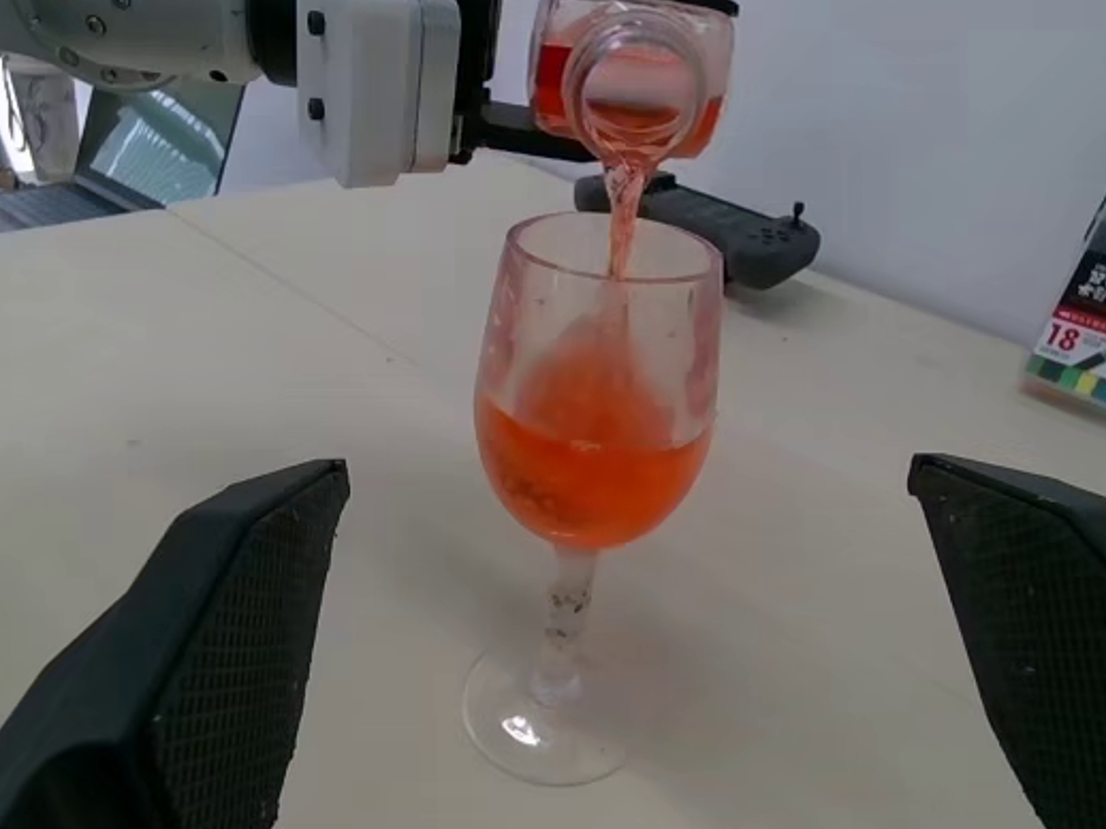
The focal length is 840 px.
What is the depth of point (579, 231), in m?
0.23
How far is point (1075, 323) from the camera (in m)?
0.53
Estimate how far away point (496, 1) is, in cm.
23.0
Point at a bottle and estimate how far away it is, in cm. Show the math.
Pixel: (626, 69)
Edge pixels: (530, 60), (723, 97)
Size in pixels = sqrt((723 - 530)**2 + (97 - 60)**2) = 197 px
Actual size ~ 5.5 cm
Distance from the camera = focal length * actual size / size in pixels = 840 * 5.5 / 197 = 23.5 cm
